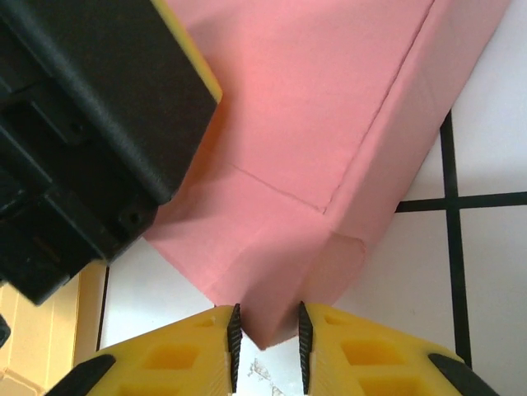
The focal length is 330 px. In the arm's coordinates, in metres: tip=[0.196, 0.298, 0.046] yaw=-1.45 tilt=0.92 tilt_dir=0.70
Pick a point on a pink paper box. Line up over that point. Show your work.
Pink paper box: at (341, 88)
Going straight down, the gripper lands at: (270, 321)
Offset right in the picture ~ 0.030 m
Offset up in the picture ~ 0.060 m
Picture right, in the arm's axes = (cos(yaw), sin(yaw)) = (cos(-1.45), sin(-1.45)) = (0.121, -0.993)
Picture up, in the arm's axes = (-sin(yaw), cos(yaw)) = (0.993, 0.121)
Move = offset right * picture right + offset up * picture up = 0.030 * (0.121, -0.993) + 0.060 * (0.993, 0.121) = (0.063, -0.023) m
Goal = tip + move = (0.196, 0.298) + (0.063, -0.023) = (0.259, 0.275) m
Distance to move = sqrt(0.063**2 + (-0.023)**2) = 0.067 m
Lined up already (within 0.02 m)? 0.067 >= 0.02, so no
